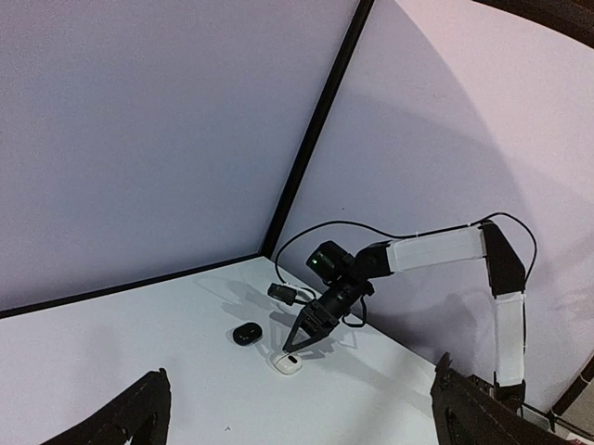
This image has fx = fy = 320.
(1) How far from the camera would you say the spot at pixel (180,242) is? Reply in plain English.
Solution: Approximately 702 millimetres.
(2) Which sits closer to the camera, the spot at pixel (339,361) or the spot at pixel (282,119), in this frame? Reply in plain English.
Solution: It's the spot at pixel (339,361).
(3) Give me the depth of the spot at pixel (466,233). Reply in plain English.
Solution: The camera is 470 millimetres from the spot at pixel (466,233).
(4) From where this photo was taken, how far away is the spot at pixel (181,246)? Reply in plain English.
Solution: 711 millimetres or so.
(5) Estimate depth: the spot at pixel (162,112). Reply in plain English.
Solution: It's roughly 502 millimetres from the lens.
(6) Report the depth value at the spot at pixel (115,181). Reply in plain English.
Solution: Approximately 491 millimetres.
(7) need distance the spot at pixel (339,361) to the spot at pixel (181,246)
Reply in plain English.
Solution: It's about 436 millimetres.
